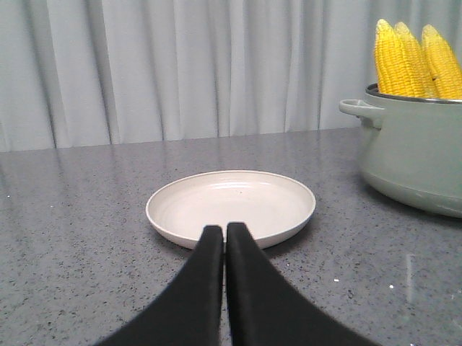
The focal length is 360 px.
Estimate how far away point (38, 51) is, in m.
0.78
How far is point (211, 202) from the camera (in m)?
0.47
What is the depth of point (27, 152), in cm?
80.1
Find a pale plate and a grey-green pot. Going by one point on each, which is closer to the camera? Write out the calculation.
Pale plate: at (275, 205), depth ~ 45.0 cm
Grey-green pot: at (409, 158), depth ~ 39.3 cm
Depths: 39.3 < 45.0
Closer: grey-green pot
